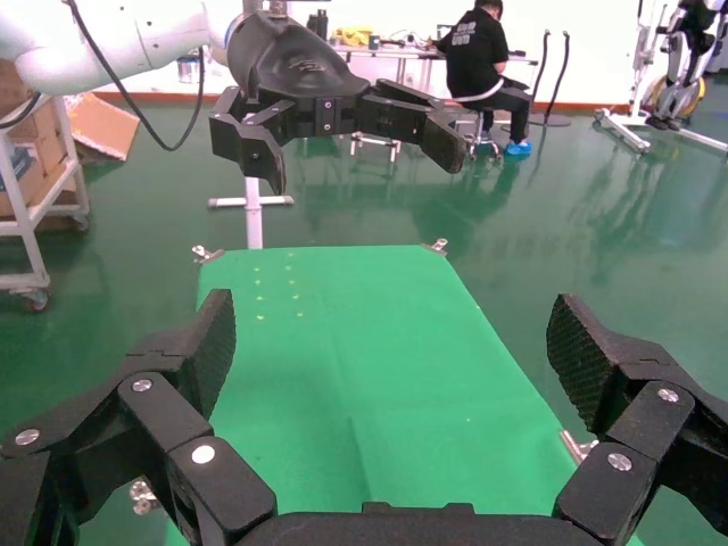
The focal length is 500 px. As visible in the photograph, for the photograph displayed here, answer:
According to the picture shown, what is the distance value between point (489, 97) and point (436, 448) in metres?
2.541

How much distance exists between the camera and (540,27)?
3.624m

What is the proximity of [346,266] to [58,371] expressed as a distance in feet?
3.119

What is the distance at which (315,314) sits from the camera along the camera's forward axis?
0.983m

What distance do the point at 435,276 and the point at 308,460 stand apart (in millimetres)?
532

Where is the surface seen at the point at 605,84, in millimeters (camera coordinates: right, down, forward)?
(1902, -1481, 3895)

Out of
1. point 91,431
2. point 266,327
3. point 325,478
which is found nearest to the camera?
point 91,431

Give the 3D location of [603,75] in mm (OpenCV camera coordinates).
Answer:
(1863, -1535, 3852)

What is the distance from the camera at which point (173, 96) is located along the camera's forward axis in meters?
3.425

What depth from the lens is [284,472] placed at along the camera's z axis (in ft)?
2.202

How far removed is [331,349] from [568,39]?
3655 millimetres

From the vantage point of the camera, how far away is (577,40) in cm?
369.7

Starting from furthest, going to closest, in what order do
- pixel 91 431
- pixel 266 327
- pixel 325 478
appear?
pixel 266 327, pixel 325 478, pixel 91 431

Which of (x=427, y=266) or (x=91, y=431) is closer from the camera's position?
(x=91, y=431)

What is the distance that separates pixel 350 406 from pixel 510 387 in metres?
0.267

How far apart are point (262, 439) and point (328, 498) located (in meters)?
0.136

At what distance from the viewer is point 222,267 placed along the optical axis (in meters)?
1.133

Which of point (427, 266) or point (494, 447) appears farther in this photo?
point (427, 266)

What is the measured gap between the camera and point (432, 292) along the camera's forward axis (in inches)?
41.21

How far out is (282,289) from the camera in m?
1.054

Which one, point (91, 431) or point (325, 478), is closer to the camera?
point (91, 431)

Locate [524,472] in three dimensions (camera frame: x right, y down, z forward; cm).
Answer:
(22.5, 27.9, 68.7)

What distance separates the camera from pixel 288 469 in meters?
0.677
